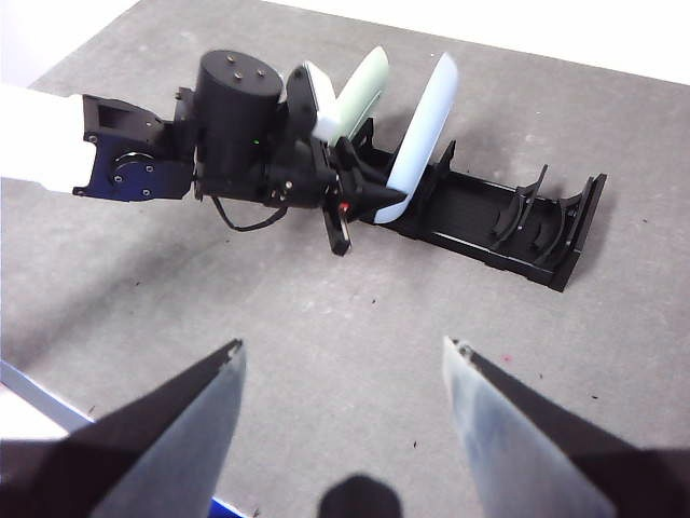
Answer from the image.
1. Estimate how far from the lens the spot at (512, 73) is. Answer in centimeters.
77.3
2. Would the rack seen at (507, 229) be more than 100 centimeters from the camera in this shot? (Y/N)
N.
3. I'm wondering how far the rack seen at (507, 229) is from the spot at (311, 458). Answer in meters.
0.339
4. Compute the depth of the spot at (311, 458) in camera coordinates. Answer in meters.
0.478
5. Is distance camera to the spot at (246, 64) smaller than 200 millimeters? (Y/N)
N.
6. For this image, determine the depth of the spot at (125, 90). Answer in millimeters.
837
